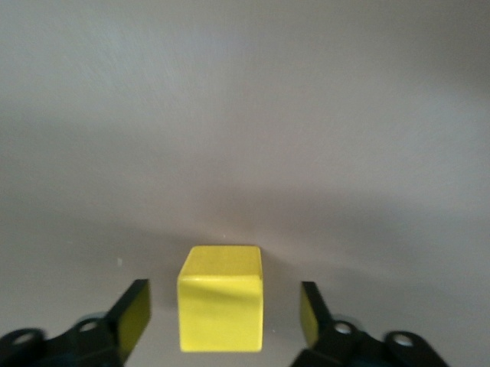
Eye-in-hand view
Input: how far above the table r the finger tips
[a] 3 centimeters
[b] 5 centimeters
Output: [b] 5 centimeters
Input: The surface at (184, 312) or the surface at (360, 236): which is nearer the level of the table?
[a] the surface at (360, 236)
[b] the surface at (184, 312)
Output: [a] the surface at (360, 236)
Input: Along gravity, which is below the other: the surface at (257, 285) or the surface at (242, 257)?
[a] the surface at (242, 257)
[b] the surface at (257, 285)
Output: [a] the surface at (242, 257)
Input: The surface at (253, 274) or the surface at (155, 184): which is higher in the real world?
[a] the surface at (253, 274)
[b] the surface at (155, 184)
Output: [a] the surface at (253, 274)
